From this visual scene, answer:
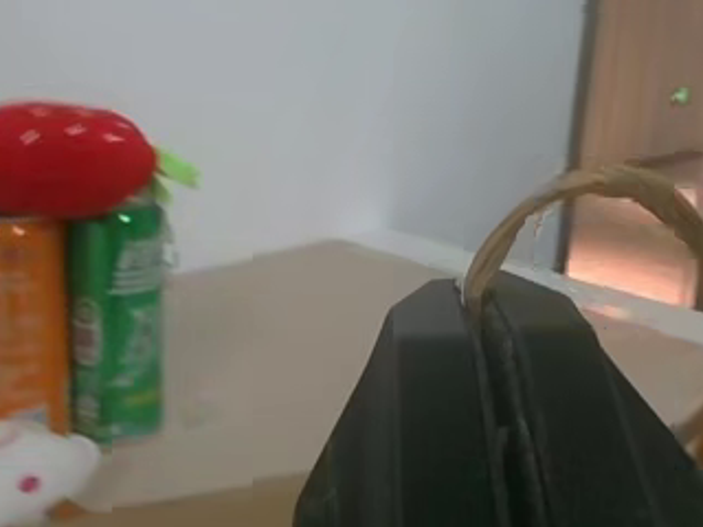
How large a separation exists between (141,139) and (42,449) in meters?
0.166

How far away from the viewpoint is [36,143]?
441 mm

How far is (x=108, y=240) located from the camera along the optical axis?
484mm

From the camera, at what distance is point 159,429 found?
0.521m

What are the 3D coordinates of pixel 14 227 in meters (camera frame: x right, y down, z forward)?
(-0.172, -0.019, 0.452)

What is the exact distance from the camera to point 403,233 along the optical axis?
1.013 m

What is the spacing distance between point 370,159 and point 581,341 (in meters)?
0.909

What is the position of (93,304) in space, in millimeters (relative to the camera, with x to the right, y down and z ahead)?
(-142, 22, 486)

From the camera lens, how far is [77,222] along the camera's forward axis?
481 millimetres

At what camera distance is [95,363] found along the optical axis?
489 mm

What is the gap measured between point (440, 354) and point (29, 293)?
1.394 ft

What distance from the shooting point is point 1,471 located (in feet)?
1.338

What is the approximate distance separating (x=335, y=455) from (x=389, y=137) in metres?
0.939

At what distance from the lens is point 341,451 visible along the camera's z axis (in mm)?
69

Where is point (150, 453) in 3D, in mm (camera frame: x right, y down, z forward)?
(-114, 108, 501)

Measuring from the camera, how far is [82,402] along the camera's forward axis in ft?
1.612
